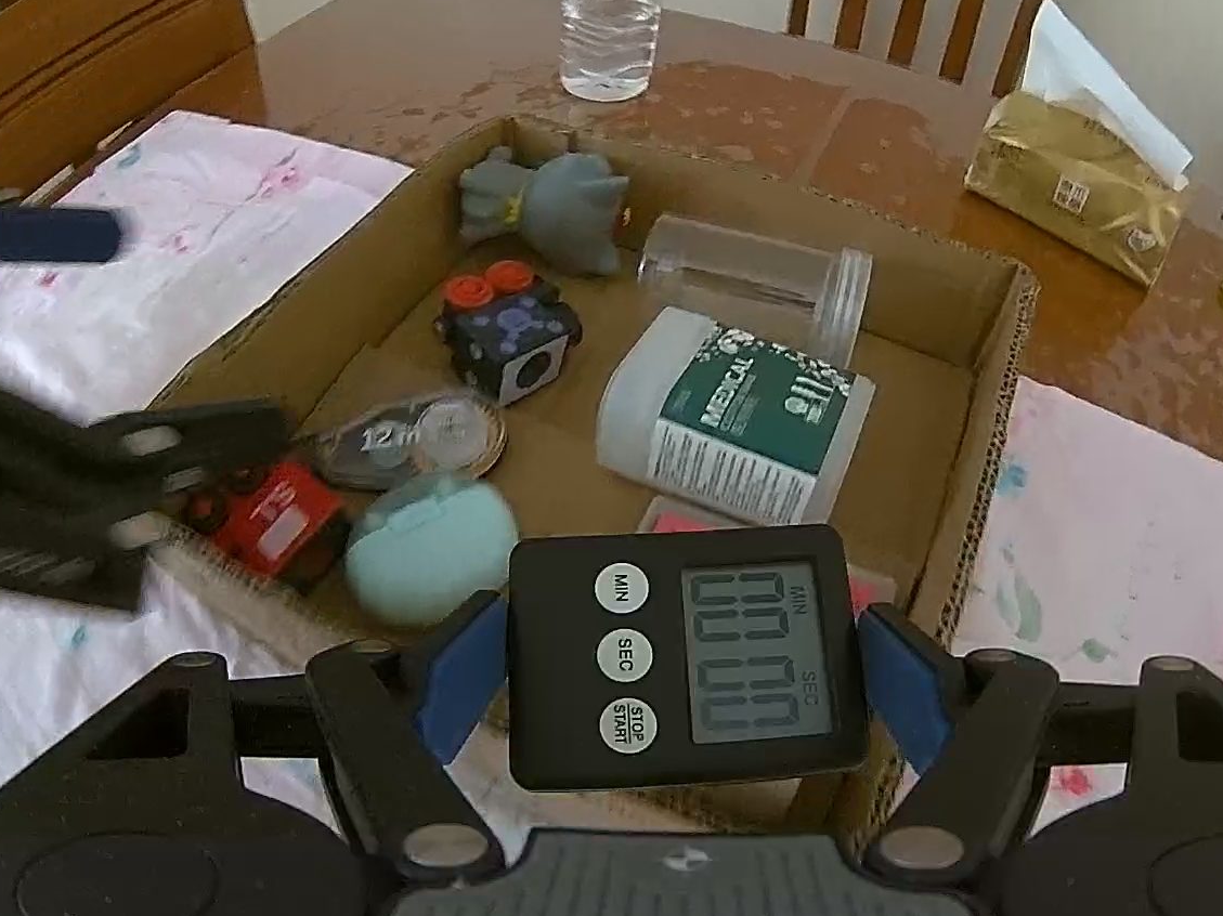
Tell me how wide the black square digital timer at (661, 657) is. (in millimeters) 59 millimeters
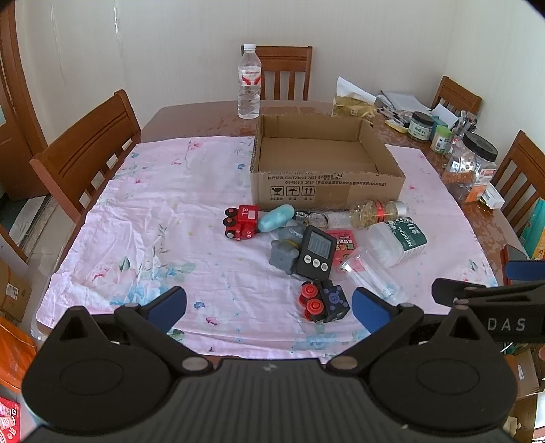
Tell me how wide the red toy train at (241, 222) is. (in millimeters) 48 millimeters
